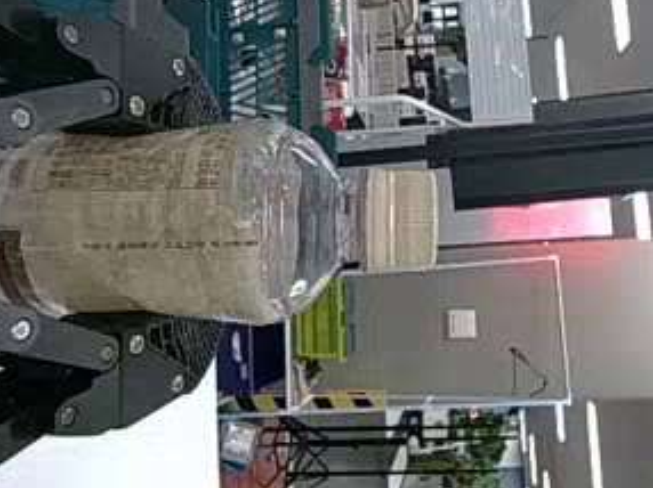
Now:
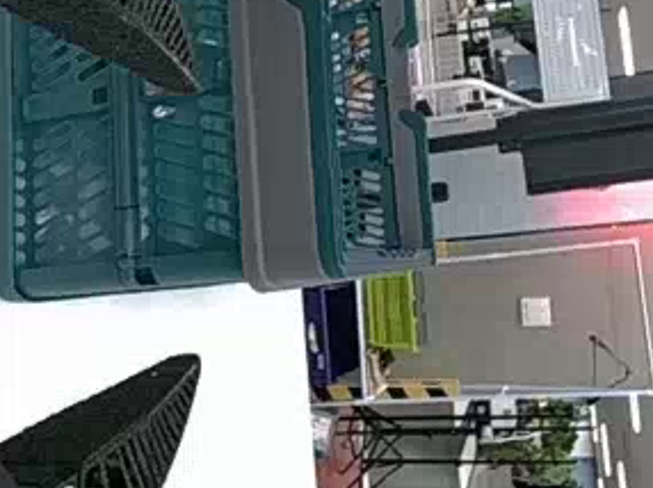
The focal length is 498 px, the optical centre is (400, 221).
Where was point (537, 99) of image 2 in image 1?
[466, 118]
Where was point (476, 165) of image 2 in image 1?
[405, 179]
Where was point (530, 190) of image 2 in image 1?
[457, 205]
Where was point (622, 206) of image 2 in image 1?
[547, 224]
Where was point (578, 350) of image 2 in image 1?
[500, 361]
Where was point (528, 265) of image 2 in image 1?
[456, 278]
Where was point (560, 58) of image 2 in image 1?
[488, 81]
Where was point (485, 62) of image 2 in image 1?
[429, 78]
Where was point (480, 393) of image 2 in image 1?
[406, 403]
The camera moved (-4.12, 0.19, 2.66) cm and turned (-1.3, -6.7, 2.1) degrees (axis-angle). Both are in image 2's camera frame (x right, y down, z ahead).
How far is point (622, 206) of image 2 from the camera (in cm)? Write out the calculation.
Match in image 1: (547, 224)
Lens distortion: small
With the camera's turn undone = (547, 224) rotated by (1.3, 6.7, -2.1) degrees = (613, 206)
Disparity in x = 613 − 622 = -9 px, too small to triangulate
Depth by eye ≈ 216.4 cm
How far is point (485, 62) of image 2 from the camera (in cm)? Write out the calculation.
Match in image 1: (429, 78)
Lens distortion: small
With the camera's turn undone = (429, 78) rotated by (1.3, 6.7, -2.1) degrees = (483, 62)
Disparity in x = 483 − 485 = -2 px, too small to triangulate
Depth by eye ≈ 844.6 cm
